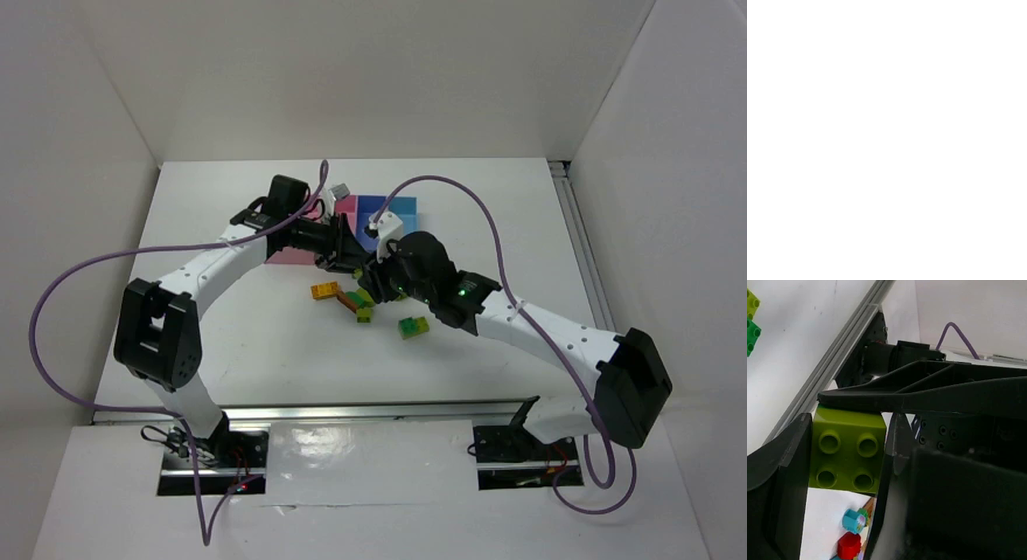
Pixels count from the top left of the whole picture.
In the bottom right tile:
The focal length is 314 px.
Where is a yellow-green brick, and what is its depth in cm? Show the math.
Location: (848, 446)
Endpoints: (841, 490), (851, 411)
Span in pixels = sqrt((851 - 841)^2 + (490 - 411)^2) = 80 px
Real span ≈ 3.5 cm
Depth = focal length * real span / span in pixels = 314 * 3.5 / 80 = 13.7 cm
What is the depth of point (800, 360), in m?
0.44
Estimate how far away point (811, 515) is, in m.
0.55
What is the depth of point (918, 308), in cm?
82.1
